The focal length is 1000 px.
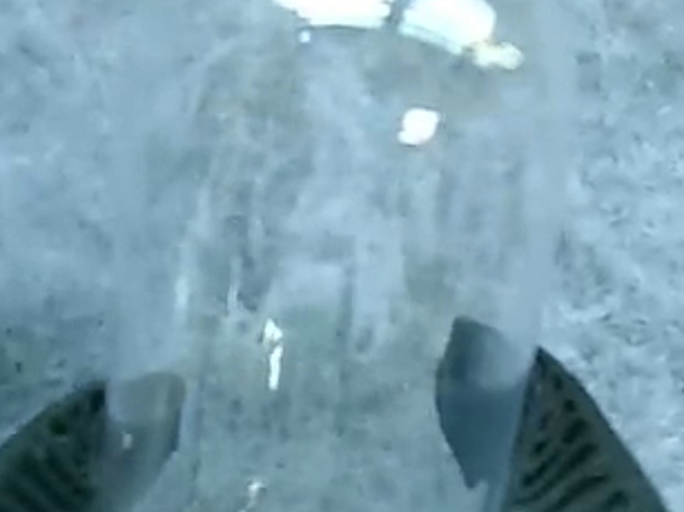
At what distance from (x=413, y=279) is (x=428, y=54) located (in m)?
0.033

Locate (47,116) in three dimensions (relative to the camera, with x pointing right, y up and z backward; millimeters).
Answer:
(-40, 19, -136)

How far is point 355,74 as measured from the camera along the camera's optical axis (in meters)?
0.141

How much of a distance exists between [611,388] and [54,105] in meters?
0.087

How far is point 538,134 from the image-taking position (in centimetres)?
14.8

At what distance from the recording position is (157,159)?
138 millimetres

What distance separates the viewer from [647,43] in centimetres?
15.1

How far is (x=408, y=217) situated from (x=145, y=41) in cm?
4.4

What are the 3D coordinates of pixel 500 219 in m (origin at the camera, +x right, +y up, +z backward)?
(0.023, 0.005, -0.145)

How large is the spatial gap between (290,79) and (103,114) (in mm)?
26

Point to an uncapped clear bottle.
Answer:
(330, 163)

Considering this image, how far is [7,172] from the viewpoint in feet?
0.441

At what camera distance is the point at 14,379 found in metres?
0.132

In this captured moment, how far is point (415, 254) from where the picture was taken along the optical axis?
14.0 centimetres

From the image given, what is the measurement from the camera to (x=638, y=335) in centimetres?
14.6
